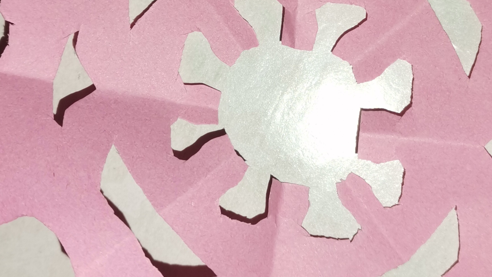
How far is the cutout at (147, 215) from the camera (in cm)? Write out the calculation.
Opposite edges: (107, 153), (195, 266)
Actual size ≈ 3.8 cm
Apparent size = √((195 - 107)² + (266 - 153)²) = 143 px
Focal length ≈ 860 px
Depth = focal length · actual size / apparent size = 860 · 3.8 / 143 = 22.9 cm
